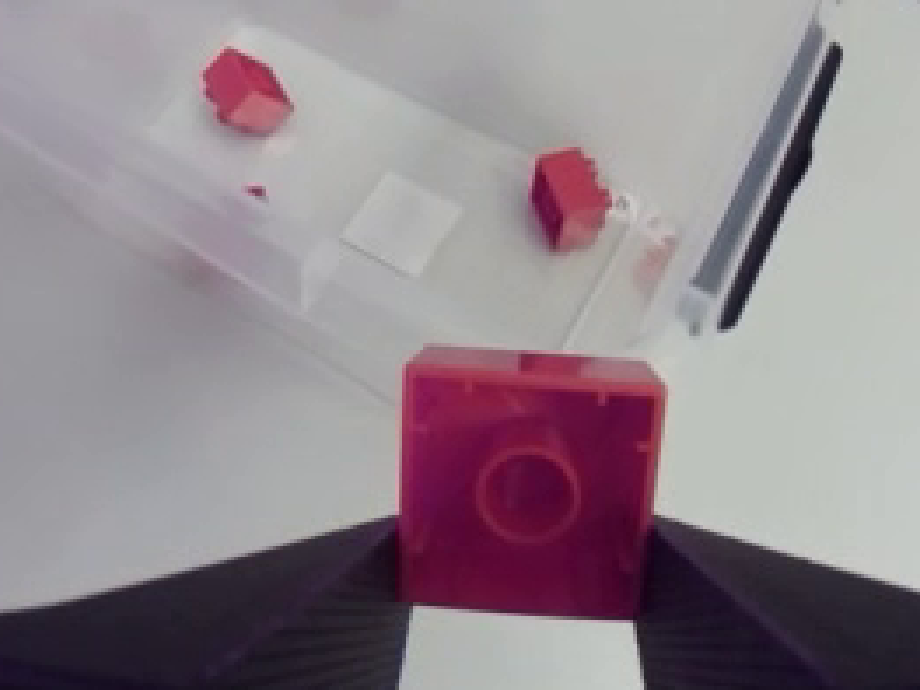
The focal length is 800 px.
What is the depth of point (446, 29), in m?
0.32
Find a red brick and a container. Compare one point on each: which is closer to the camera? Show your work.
Red brick: at (533, 478), depth ≈ 9.3 cm
Container: at (792, 68), depth ≈ 19.7 cm
Comparison: 9.3 < 19.7
Closer: red brick
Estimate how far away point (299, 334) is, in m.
0.32
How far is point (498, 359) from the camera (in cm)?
9.7
